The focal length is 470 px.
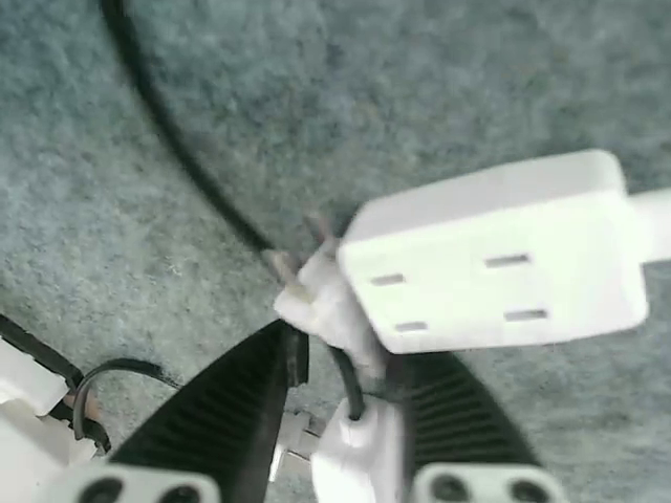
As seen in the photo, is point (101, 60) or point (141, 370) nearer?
point (101, 60)

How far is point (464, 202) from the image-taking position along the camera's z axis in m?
0.086

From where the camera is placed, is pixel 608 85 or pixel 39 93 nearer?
pixel 608 85

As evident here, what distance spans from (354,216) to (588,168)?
48 mm

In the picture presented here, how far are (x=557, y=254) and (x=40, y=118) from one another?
12.3 centimetres

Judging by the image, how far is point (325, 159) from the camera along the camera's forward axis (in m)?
0.100

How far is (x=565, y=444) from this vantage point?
13.1 cm

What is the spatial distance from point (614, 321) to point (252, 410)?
0.070 meters

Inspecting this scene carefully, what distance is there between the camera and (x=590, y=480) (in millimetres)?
136

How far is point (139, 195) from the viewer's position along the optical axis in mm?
123

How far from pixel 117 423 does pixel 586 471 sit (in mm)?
190

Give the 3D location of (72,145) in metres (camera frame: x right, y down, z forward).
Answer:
(-0.069, -0.027, 0.120)

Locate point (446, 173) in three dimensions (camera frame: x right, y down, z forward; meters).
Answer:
(0.020, -0.016, 0.094)

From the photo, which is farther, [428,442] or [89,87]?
[89,87]

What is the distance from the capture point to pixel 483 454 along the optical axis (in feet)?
0.267

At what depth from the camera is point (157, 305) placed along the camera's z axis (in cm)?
15.1

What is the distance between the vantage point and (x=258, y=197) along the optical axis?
0.367 ft
